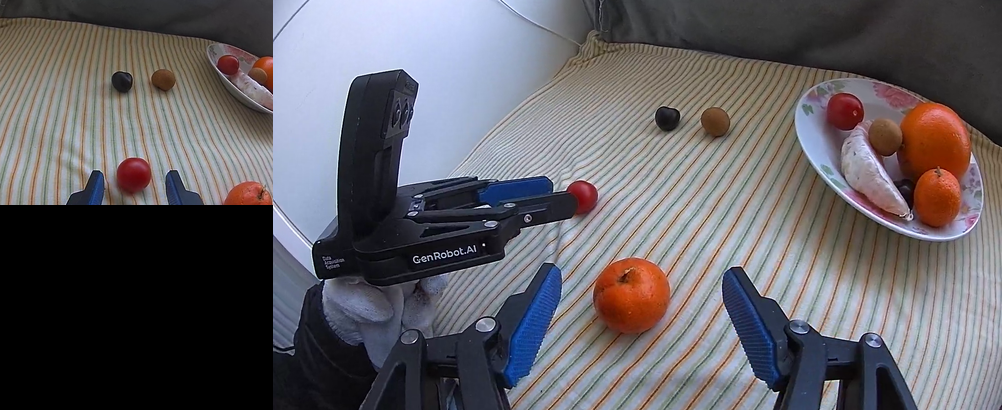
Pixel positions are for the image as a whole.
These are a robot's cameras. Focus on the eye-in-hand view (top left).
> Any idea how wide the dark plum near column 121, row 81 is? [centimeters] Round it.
Around 2 cm across.
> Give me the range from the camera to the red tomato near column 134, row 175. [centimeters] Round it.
Its depth is about 13 cm.
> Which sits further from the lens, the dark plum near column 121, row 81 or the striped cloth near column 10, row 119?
The dark plum, I'd say.
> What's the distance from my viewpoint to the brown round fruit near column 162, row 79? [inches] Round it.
Estimated at 9 in.
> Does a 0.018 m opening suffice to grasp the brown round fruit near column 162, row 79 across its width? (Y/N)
N
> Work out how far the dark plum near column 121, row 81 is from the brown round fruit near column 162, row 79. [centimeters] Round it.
Somewhere around 5 cm.
